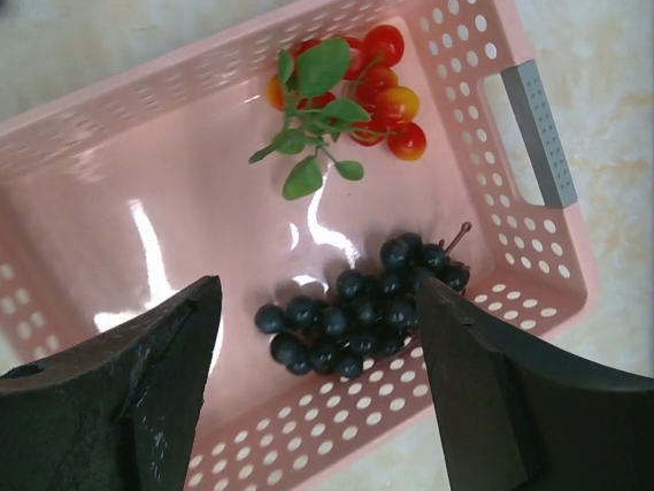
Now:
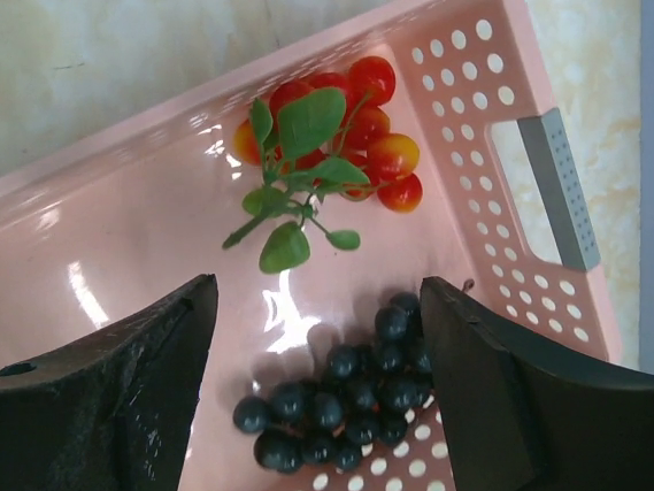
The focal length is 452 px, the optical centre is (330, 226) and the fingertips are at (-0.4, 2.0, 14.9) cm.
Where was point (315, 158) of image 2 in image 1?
[327, 99]
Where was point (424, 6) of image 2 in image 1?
out of view
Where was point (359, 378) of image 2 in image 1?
[362, 298]
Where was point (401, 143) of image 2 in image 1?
[404, 93]
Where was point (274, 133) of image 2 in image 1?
[294, 77]
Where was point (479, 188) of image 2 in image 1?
[477, 140]
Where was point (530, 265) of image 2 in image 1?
[520, 209]
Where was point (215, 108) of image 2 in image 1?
[247, 53]
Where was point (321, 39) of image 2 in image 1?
out of view
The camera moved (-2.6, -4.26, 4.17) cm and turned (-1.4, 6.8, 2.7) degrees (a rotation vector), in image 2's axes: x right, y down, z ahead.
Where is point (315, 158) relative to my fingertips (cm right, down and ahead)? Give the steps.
Same point in image 1: (327, 99)
Lens distortion: small
Corrected for the turn = (327, 99) rotated by (1.4, -6.8, -2.7) degrees = (266, 87)
Disparity in y = 87 - 158 = -71 px
Pixels from centre = 87 - 226 = -139 px
Depth = (focal length * move down - pixels from centre * move ahead) / disparity = (452 * (-4.26) - (-139) * 4.17) / (-71) = (-1925.52 - (-579.63)) / (-71) = -1345.89 / (-71) = 19.0 cm
Right of the camera = (x - centre x) * depth / focal length = (315 - 330) * 19.0 / 452 = -0.6 cm
Down from the camera = (y - centre y) * depth / focal length = (158 - 226) * 19.0 / 452 = -2.9 cm
Offset = (right, down, depth) - fingertips = (-0.6, -2.9, 19.0) - (-0.4, 2.0, 14.9) = (-0.2, -4.9, 4.1) cm
Between the fingers? no
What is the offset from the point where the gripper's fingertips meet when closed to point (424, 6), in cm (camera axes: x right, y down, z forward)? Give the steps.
Same point in image 1: out of view, so can't triangulate
Estimated depth ≈ 16.5 cm
Right of the camera = (x - centre x) * depth / focal length = (424 - 330) * 16.5 / 452 = 3.4 cm
Down from the camera = (y - centre y) * depth / focal length = (6 - 226) * 16.5 / 452 = -8.0 cm
Offset = (right, down, depth) - fingertips = (3.4, -8.0, 16.5) - (-0.4, 2.0, 14.9) = (3.8, -10.0, 1.6) cm
Between the fingers? no
